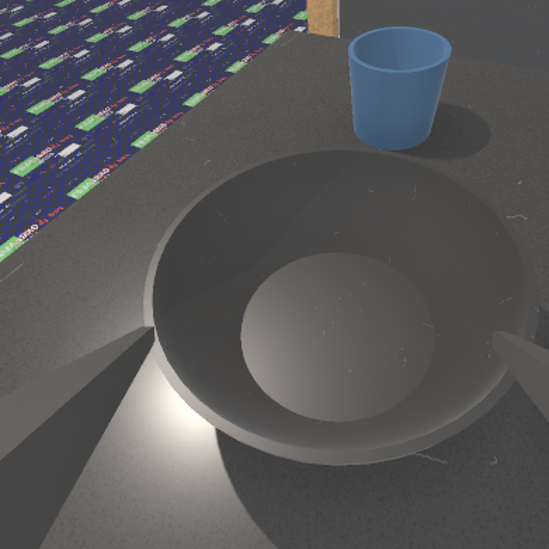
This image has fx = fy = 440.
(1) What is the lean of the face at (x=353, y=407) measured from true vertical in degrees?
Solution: 90 degrees
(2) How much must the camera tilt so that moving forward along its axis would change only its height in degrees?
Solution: 39 degrees
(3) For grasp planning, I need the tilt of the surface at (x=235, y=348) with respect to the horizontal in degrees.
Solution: 51 degrees
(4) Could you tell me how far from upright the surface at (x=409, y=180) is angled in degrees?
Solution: 19 degrees
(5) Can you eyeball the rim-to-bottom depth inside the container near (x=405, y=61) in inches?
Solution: 2.8 in
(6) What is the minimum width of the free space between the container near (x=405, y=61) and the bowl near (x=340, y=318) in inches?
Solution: 3.3 in
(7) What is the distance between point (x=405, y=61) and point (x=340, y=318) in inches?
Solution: 9.7 in
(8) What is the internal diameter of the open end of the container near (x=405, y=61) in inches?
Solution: 2.8 in
